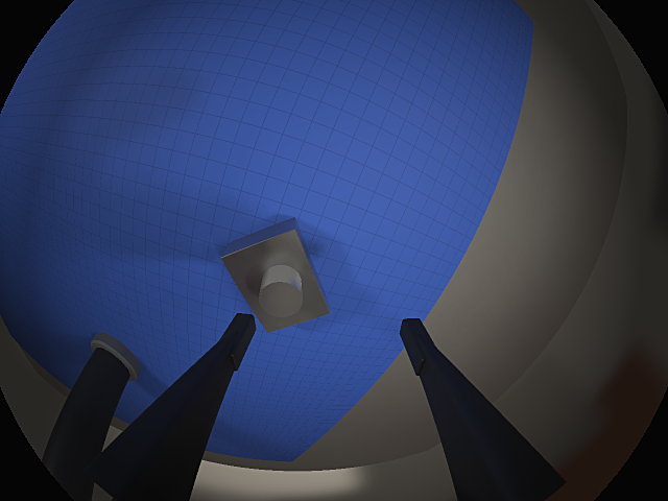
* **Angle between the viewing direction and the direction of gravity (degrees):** 26
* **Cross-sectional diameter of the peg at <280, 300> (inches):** 1.1
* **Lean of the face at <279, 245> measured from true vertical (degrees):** 90
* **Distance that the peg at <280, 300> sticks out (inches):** 0.9
